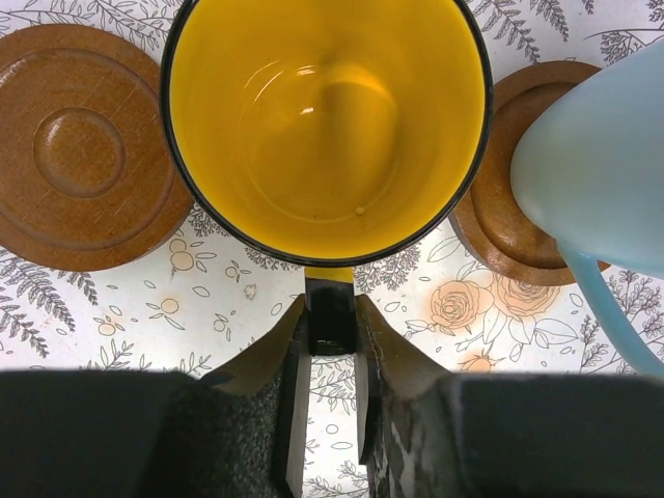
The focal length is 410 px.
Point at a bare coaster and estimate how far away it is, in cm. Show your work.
Pixel: (83, 156)
Endpoints: (95, 29), (95, 269)
Span in the image = 269 − 29 = 240 px
Physical span ≈ 10.6 cm
Distance = focal length × physical span / span in the image = 410 × 10.6 / 240 = 18.1 cm
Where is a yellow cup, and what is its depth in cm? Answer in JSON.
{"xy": [327, 125], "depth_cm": 16.9}
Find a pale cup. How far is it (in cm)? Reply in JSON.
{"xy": [602, 156], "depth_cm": 12.7}
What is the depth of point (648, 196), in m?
0.110
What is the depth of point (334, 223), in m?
0.168
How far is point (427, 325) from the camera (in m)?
0.214
